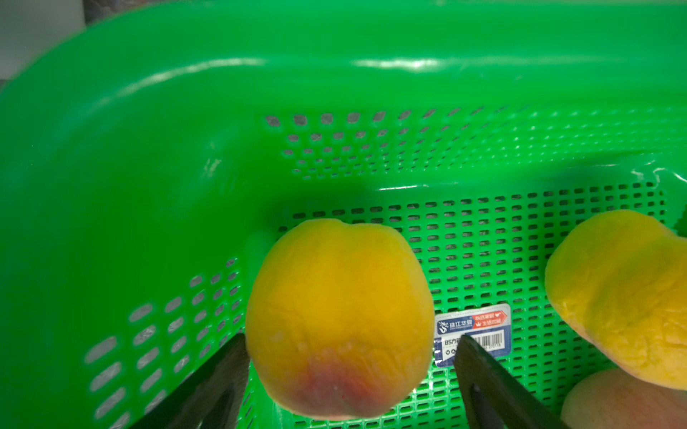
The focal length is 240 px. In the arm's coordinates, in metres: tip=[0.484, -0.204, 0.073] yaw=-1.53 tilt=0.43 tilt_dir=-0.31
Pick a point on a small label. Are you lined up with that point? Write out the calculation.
Small label: pixel (485, 324)
Spot straight below the gripper: (348, 347)
Offset right in the image: about 0.100 m
Offset up in the image: about -0.024 m (measured parallel to the ground, though from here the point appears above the landing spot)
Image right, in the arm's axes = (cos(yaw), sin(yaw)) = (cos(-1.53), sin(-1.53)) = (0.041, -0.999)
Image up, in the arm's axes = (-sin(yaw), cos(yaw)) = (0.999, 0.041)
Move = offset right * image right + offset up * image up = 0.100 * (0.041, -0.999) + (-0.024) * (0.999, 0.041) = (-0.020, -0.101) m
Target = tip + move = (0.484, -0.204) + (-0.020, -0.101) = (0.464, -0.305) m
Distance to move = sqrt((-0.020)^2 + (-0.101)^2) = 0.103 m
Lined up (within 0.02 m)? 0.103 >= 0.02, so no
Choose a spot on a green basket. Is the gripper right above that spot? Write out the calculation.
Green basket: pixel (473, 124)
Spot straight below the gripper: (348, 347)
Offset right in the image: about 0.038 m
Offset up in the image: about 0.079 m
Image right, in the arm's axes = (cos(yaw), sin(yaw)) = (cos(-1.53), sin(-1.53)) = (0.041, -0.999)
Image up, in the arm's axes = (-sin(yaw), cos(yaw)) = (0.999, 0.041)
Move = offset right * image right + offset up * image up = 0.038 * (0.041, -0.999) + 0.079 * (0.999, 0.041) = (0.080, -0.035) m
Target = tip + move = (0.484, -0.204) + (0.080, -0.035) = (0.564, -0.239) m
Distance to move = sqrt(0.080^2 + (-0.035)^2) = 0.087 m
Lined up (within 0.02 m)? 0.087 >= 0.02, so no
